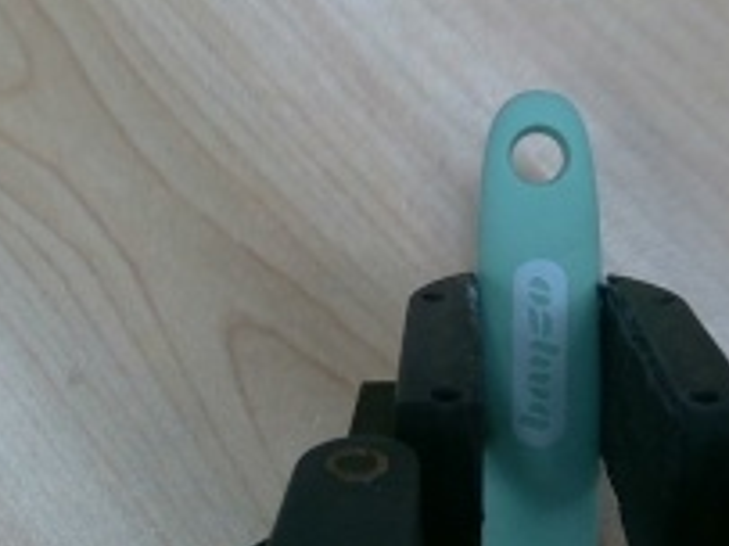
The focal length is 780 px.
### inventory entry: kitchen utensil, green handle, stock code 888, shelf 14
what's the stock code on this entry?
888

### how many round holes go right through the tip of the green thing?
just one

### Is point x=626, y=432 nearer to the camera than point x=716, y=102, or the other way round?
point x=626, y=432

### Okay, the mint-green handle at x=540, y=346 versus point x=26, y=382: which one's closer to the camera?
the mint-green handle at x=540, y=346

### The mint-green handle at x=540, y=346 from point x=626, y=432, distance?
0.6 in

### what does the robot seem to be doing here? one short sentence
it's gripping a utensil by its handle.

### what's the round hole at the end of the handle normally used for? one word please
hanging

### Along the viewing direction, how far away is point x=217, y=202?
5.2 in

